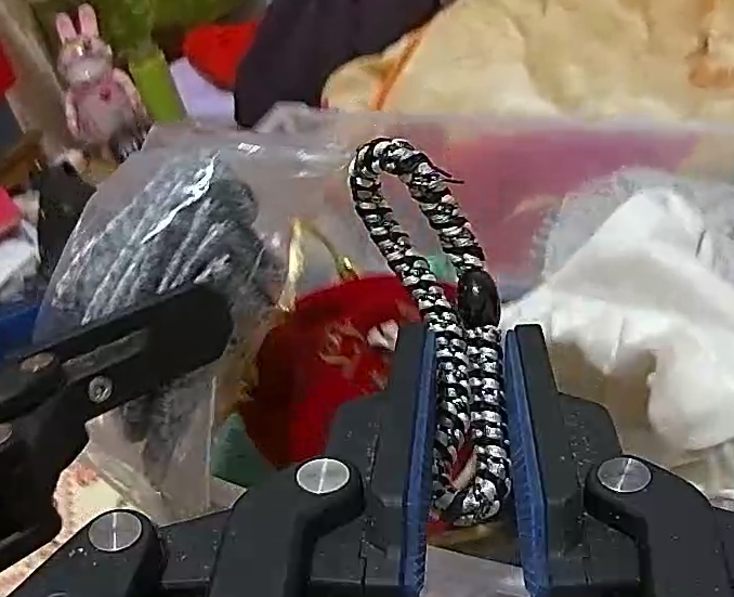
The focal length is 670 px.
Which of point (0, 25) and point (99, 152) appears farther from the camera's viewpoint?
point (0, 25)

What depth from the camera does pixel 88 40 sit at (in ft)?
3.23

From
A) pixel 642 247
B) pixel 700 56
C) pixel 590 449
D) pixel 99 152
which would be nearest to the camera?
pixel 590 449

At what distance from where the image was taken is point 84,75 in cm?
99.6

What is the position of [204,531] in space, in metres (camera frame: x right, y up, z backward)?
(-0.021, -0.030, -0.081)

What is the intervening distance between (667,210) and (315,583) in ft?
0.43

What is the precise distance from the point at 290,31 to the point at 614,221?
759mm

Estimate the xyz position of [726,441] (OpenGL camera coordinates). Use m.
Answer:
(0.064, -0.029, -0.108)

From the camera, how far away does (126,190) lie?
0.16 m

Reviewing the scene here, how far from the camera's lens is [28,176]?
1.08m

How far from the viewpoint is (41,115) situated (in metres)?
1.65

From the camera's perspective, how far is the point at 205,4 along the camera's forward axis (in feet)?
5.19

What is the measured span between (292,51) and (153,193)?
712mm

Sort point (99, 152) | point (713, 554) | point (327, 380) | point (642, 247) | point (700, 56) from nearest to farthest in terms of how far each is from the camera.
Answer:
point (713, 554) → point (642, 247) → point (327, 380) → point (700, 56) → point (99, 152)

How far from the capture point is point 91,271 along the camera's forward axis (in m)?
0.15

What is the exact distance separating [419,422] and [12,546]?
0.07 m

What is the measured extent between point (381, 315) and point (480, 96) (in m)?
0.50

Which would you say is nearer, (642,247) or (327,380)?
(642,247)

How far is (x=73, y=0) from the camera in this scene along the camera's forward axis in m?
1.43

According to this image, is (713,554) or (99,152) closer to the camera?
(713,554)

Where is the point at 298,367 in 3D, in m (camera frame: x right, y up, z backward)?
(-0.019, -0.019, -0.184)

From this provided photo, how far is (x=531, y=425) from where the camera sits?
92 mm
